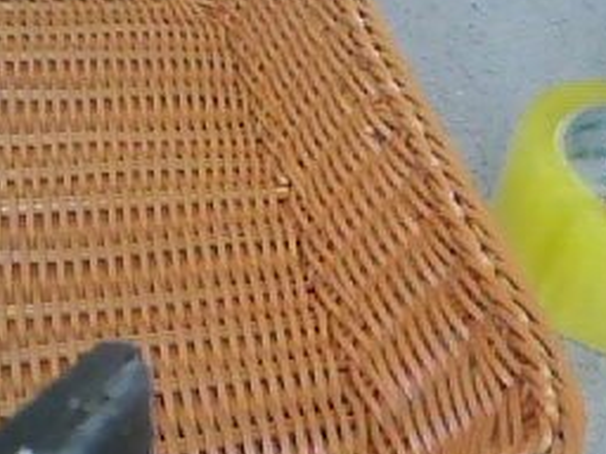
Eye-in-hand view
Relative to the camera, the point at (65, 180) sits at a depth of 40.9 cm.
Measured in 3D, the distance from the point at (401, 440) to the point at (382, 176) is 8.8 cm.
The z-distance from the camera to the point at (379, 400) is 35.0 cm.
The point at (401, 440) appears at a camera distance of 33.6 cm.
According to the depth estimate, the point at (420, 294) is 34.8 cm from the camera.
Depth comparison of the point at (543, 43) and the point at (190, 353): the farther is the point at (543, 43).
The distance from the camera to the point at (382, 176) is 37.8 cm.
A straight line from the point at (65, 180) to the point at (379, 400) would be 13.7 cm long.
